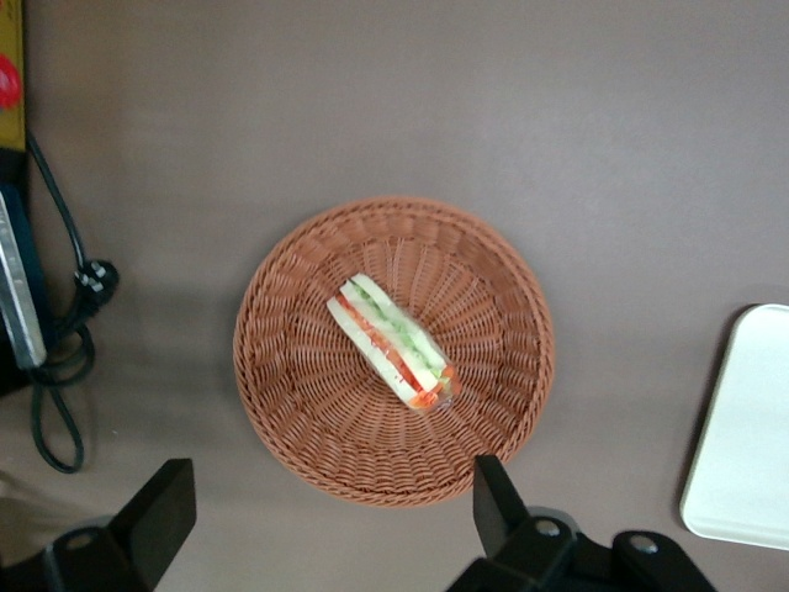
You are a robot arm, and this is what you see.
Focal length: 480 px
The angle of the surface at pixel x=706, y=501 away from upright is 90°.
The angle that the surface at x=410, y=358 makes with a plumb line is 44°.
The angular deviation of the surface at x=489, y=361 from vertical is 80°.
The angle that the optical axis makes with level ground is 81°.
